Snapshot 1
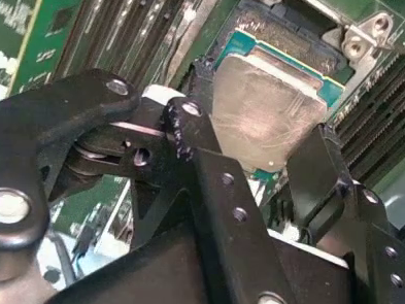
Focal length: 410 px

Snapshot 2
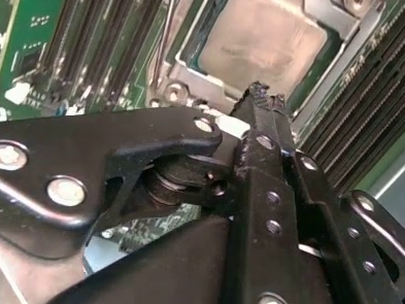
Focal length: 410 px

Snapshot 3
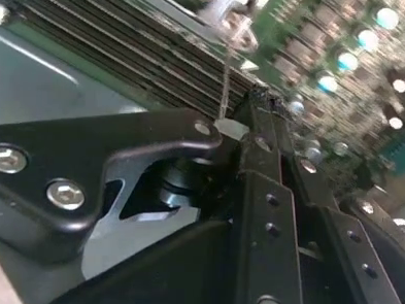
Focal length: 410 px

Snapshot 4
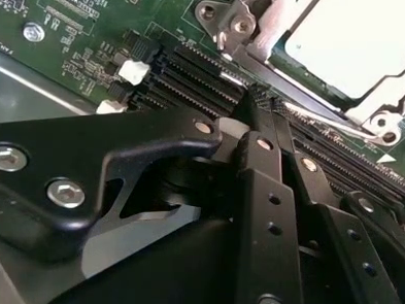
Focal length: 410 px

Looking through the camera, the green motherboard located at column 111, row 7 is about 154 mm away.
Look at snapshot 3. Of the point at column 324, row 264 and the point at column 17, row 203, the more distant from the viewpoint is the point at column 324, row 264.
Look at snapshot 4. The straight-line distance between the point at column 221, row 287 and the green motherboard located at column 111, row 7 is 119 mm.
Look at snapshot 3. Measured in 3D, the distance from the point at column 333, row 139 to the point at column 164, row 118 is 150 mm.
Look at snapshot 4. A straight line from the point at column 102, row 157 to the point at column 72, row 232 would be 20 mm long.
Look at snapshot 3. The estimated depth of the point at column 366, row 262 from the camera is 83 mm.
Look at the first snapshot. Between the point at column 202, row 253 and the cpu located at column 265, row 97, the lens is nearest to the point at column 202, row 253.
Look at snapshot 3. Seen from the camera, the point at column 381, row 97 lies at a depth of 210 mm.
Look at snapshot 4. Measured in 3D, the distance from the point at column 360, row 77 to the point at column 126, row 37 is 91 mm.
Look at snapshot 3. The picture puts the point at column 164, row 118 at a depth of 106 mm.
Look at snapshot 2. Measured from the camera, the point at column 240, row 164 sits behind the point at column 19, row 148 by 32 mm.
